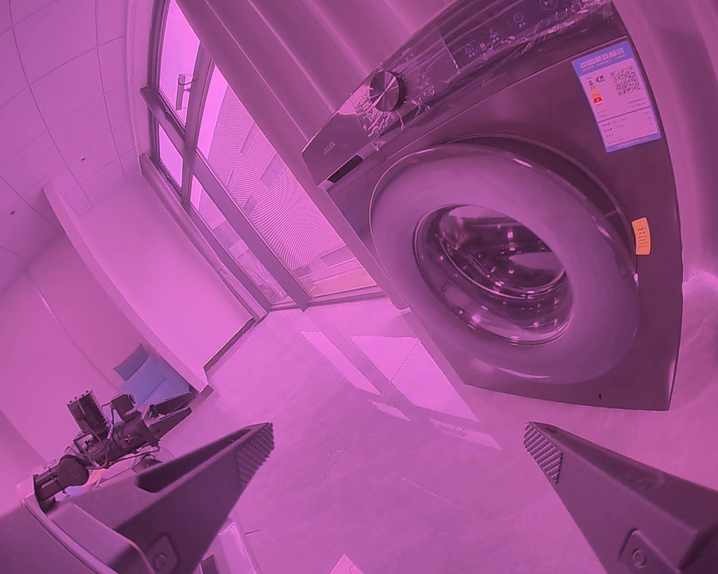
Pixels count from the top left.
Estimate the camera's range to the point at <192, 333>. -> Close to 3.41m.
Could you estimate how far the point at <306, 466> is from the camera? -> I'd estimate 0.99m.
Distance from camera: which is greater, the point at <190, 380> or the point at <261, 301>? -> The point at <261, 301>, it's more distant.
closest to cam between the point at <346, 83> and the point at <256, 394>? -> That would be the point at <346, 83>.
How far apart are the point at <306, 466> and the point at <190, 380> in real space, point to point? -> Best guess: 2.28m.
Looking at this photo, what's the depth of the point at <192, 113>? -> That's 1.90m.
